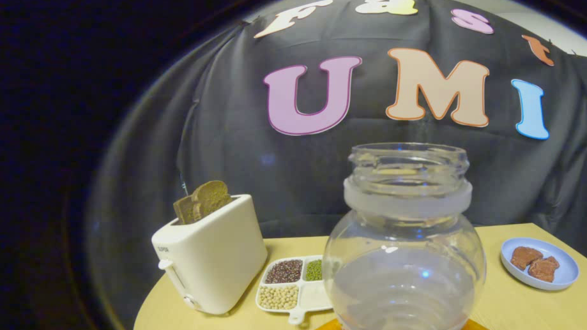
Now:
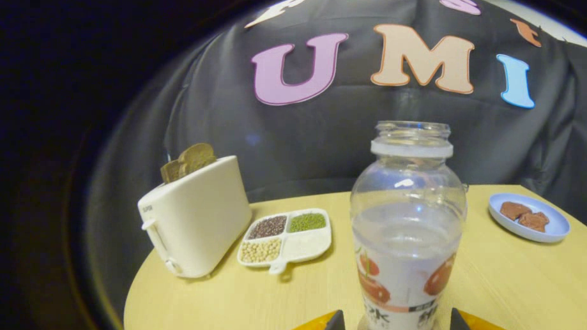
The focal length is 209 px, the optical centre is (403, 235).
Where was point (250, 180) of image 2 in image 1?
[265, 213]
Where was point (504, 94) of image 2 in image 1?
[519, 126]
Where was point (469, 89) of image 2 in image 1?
[484, 122]
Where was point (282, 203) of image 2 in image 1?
[298, 244]
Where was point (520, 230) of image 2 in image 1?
[530, 281]
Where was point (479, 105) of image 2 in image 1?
[493, 138]
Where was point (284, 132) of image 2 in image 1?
[299, 165]
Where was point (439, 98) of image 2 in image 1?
[454, 133]
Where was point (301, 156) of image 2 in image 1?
[317, 191]
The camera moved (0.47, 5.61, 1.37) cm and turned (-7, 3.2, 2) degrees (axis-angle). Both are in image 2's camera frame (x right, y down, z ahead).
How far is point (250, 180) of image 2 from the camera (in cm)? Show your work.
In image 1: (265, 213)
Lens distortion: too large to triangulate
Estimated depth ≈ 50.3 cm
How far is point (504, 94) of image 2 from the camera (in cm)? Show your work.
In image 1: (519, 126)
Lens distortion: too large to triangulate
Estimated depth ≈ 51.8 cm
